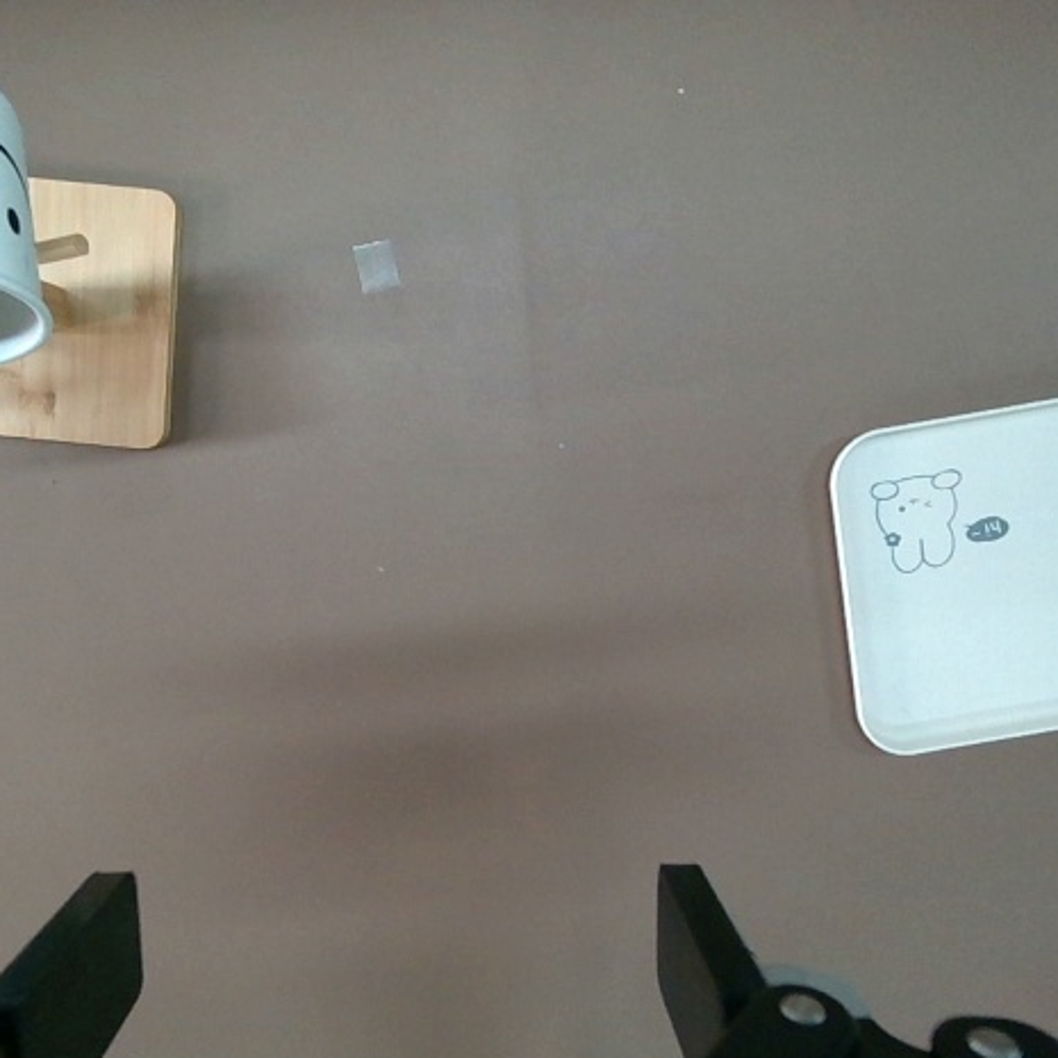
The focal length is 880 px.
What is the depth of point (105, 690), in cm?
58.9
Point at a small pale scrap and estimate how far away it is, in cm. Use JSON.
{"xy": [374, 255], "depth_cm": 55.4}
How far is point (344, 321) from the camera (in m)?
0.559
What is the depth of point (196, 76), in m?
0.540
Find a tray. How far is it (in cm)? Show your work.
Pixel: (1006, 535)
Edges: (996, 409), (1047, 728)
Size in the image = √((1047 - 996)² + (728 - 409)²) = 323 px
Real size ≈ 21.7 cm
Distance from the camera = focal length × real size / size in the image = 880 × 21.7 / 323 = 59.1 cm
